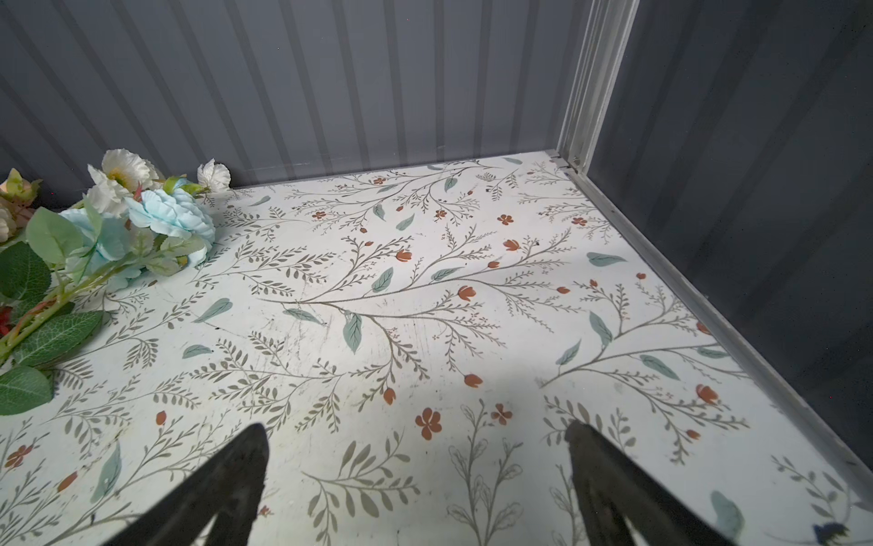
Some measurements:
Coming at the green leaf near [65, 332] from the side nearest the gripper: is that from the left or right in the image?
right
Suppose I rotate this shot 90° counterclockwise to make it portrait. Will the red flower near [428, 419] sit higher or lower in the frame than the green leaf near [65, 332]?
higher
If paint floods the photo upward from the bottom, does the red flower near [428, 419] stay clear of it longer than the green leaf near [65, 332]?
no
